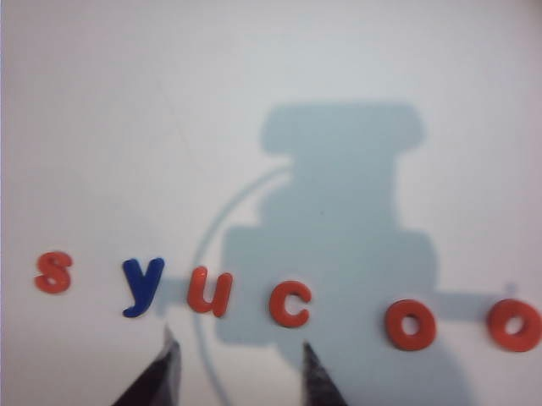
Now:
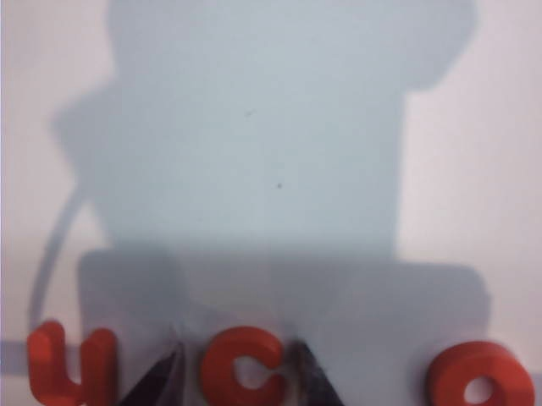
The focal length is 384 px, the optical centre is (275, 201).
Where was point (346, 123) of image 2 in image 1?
[350, 194]
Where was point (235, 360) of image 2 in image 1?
[287, 297]
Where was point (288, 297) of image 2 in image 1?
[316, 269]
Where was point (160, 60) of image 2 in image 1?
[276, 160]
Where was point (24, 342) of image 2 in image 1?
[189, 276]
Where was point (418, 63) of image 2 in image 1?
[381, 173]
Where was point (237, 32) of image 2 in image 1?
[309, 153]
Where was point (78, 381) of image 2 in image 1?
[210, 301]
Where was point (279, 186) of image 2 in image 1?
[318, 217]
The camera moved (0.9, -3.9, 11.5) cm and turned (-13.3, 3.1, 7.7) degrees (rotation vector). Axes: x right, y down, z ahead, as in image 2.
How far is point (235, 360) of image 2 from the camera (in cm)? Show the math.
In image 1: (287, 297)
Lens distortion: small
Corrected for the turn = (287, 297) rotated by (13.3, -3.1, -7.7) degrees = (273, 205)
Disparity in y = 205 − 360 = -155 px
Pixels from centre = 205 − 201 = 4 px
Depth = (focal length × move down − pixels from centre × move ahead) / disparity = (384 × (-3.9) − 4 × 11.5) / (-155) = (-1497.6 − 46) / (-155) = -1543.6 / (-155) = 10.0 cm
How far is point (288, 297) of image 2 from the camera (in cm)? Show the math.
In image 1: (316, 269)
Lens distortion: small
Corrected for the turn = (316, 269) rotated by (13.3, -3.1, -7.7) degrees = (297, 175)
Disparity in y = 175 − 297 = -122 px
Pixels from centre = 175 − 201 = -26 px
Depth = (focal length × move down − pixels from centre × move ahead) / disparity = (384 × (-3.9) − (-26) × 11.5) / (-122) = (-1497.6 − (-299)) / (-122) = -1198.6 / (-122) = 9.8 cm
